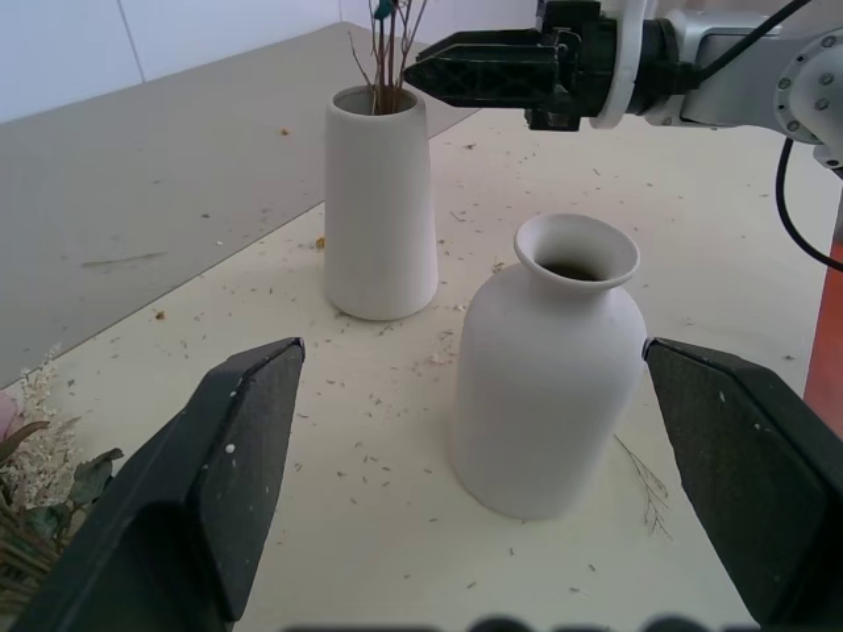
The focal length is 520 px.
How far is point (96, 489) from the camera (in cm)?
23.0
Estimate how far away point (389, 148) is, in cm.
27.4
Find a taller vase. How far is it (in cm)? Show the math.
Position in the image: (382, 275)
Edges: (326, 203), (432, 203)
Size in the image = 432 − 326 = 106 px
Real size ≈ 6.5 cm
Distance = focal length × real size ÷ size in the image = 520 × 6.5 ÷ 106 = 31.9 cm
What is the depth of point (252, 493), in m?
0.074
